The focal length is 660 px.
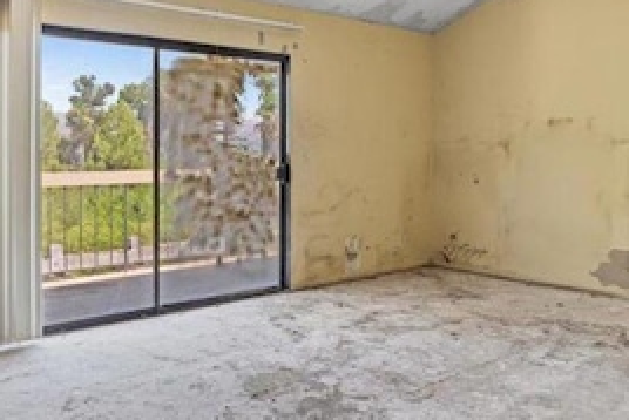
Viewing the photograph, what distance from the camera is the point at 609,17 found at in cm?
487

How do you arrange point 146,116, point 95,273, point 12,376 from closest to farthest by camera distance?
1. point 12,376
2. point 146,116
3. point 95,273

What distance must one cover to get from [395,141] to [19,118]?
11.0ft

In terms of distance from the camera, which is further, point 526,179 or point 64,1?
point 526,179

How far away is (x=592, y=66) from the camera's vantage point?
5.02 metres

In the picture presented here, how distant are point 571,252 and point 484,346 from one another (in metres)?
1.83

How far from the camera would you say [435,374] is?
3416 mm

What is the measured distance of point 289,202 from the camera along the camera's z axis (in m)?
5.38

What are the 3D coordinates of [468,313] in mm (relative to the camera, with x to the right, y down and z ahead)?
(1091, 705, 4640)

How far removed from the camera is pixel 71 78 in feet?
15.6

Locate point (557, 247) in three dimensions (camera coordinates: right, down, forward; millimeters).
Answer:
(2017, 293, 5373)

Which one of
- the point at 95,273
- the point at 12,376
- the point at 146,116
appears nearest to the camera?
the point at 12,376

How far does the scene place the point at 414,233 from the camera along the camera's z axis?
20.8 feet

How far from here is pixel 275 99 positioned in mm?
5360

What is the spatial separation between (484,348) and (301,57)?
109 inches

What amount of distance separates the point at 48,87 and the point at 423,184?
3.47m

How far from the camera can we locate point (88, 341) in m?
4.08

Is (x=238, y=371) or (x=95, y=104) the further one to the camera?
(x=95, y=104)

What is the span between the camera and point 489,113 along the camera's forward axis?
5.82 metres

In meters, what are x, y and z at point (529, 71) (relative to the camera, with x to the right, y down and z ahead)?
(1.85, -1.20, 5.44)

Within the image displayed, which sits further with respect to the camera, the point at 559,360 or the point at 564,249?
the point at 564,249

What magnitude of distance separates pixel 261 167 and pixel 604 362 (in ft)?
9.66

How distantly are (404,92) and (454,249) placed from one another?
1572 mm
